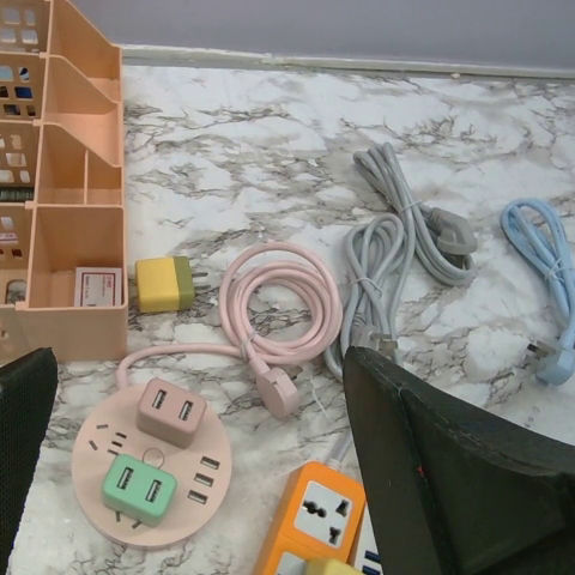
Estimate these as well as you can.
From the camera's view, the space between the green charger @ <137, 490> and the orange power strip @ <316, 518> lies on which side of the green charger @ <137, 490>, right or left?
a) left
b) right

b)

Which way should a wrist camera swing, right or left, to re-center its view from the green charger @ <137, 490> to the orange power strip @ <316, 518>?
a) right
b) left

a)

